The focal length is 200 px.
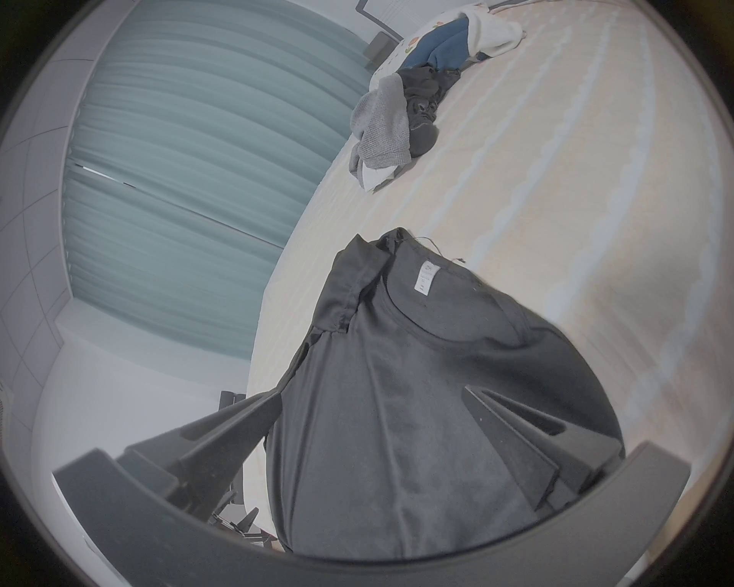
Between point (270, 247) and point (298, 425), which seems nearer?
point (298, 425)

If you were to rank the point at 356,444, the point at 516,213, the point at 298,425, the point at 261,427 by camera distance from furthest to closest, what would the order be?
the point at 298,425
the point at 356,444
the point at 516,213
the point at 261,427

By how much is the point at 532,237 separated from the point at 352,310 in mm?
210

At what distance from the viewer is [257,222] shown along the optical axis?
1.373m

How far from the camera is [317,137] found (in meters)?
1.133

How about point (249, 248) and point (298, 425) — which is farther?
point (249, 248)

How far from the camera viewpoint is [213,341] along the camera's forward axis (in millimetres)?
1933

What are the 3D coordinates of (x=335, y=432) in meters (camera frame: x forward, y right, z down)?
(0.217, -0.039, 0.175)

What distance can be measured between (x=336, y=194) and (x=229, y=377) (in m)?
2.452

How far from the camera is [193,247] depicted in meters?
1.292

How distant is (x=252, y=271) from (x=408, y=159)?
1709 mm

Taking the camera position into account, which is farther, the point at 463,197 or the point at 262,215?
the point at 262,215

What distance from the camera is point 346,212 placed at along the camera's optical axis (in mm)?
448

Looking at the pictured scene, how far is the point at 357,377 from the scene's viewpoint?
0.221 metres

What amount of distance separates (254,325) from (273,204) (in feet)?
4.277

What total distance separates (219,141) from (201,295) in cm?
136.4

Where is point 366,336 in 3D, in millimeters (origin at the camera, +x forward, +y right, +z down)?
(223, 0, 48)

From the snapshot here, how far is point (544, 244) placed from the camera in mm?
110

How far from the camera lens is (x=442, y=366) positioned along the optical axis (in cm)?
14.4

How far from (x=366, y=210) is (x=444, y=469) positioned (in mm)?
383

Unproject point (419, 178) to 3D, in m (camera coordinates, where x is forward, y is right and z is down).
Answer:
(0.256, 0.077, -0.166)

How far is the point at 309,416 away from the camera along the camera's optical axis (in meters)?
0.274

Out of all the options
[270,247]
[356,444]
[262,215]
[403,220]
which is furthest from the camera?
[270,247]
